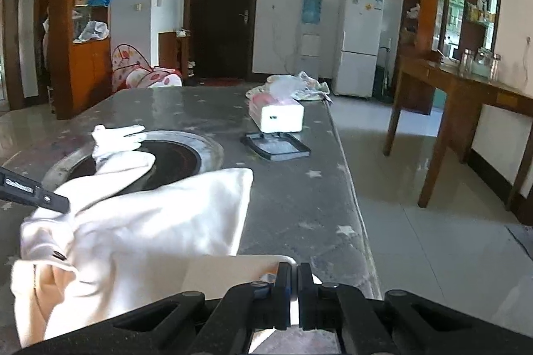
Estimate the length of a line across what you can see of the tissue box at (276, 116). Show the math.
Actual size: about 6.4 cm
Edge pixels: (276, 99), (276, 132)
Size in pixels = 132 - 99 = 33 px
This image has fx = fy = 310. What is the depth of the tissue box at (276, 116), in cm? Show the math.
Distance from the camera = focal length * actual size / size in pixels = 310 * 6.4 / 33 = 60.1 cm
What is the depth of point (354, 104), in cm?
353.9
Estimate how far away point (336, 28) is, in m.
3.732
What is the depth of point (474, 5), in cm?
210.0
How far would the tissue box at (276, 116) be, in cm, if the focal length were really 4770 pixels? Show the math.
Distance from the camera = focal length * actual size / size in pixels = 4770 * 6.4 / 33 = 925.1 cm
